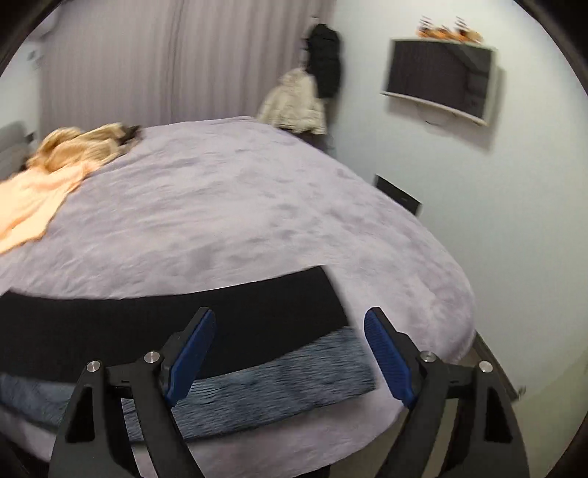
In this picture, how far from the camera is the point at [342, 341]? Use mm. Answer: 184 millimeters.
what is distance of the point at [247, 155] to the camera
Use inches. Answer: 24.3 inches.
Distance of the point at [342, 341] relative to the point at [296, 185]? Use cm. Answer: 36.1 centimeters.
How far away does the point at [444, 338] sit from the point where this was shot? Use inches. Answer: 8.1 inches.
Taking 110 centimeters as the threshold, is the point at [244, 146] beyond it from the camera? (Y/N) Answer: N.
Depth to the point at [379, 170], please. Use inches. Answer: 51.0 inches.
